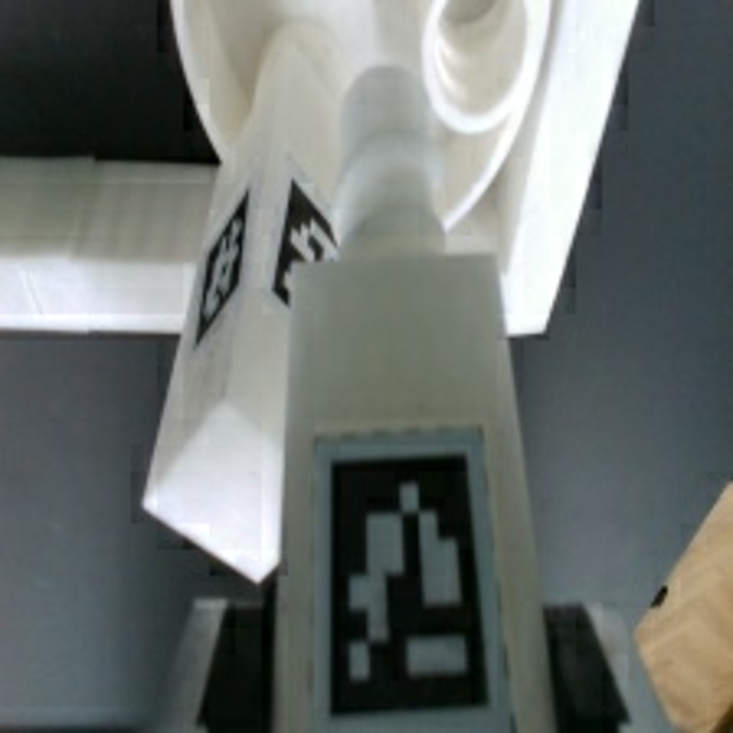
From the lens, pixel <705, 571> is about 199.3 cm away.
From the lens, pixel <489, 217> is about 19.4 cm away.
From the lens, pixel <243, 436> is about 11.7 cm away.
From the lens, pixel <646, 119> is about 19.2 cm away.
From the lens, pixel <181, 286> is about 18.3 cm away.
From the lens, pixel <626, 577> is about 35.8 cm away.
